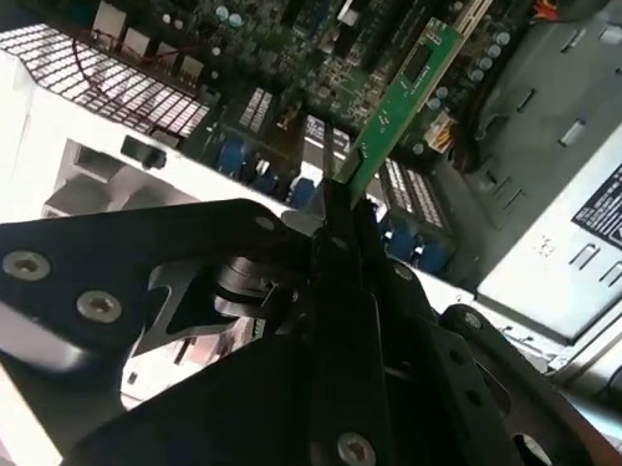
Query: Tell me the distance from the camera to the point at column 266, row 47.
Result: Approximately 336 millimeters
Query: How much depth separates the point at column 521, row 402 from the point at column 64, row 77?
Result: Approximately 133 millimeters
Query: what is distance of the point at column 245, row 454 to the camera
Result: Approximately 65 millimeters
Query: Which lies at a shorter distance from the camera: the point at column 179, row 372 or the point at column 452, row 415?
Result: The point at column 452, row 415
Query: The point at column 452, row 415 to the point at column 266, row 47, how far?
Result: Approximately 306 millimeters
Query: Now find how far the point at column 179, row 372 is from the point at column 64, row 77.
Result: Approximately 349 millimeters
